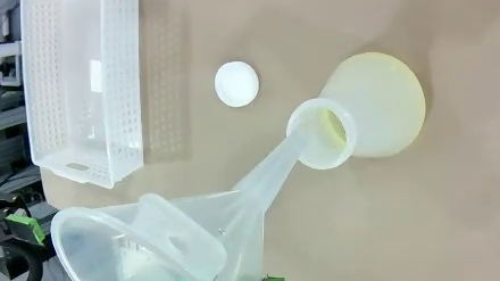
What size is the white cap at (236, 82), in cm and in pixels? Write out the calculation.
Actual size ≈ 5.2 cm
Opposite edges: (236, 62), (236, 106)
Size in the image = 106 − 62 = 44 px
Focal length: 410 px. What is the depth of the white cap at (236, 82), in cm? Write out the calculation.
Distance from the camera = focal length × actual size / size in the image = 410 × 5.2 / 44 = 48.5 cm
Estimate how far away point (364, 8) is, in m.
0.37
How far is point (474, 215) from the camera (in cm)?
37.9
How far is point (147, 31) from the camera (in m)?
0.51
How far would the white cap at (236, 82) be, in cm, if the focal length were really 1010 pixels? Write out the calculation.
Distance from the camera = focal length × actual size / size in the image = 1010 × 5.2 / 44 = 119.4 cm
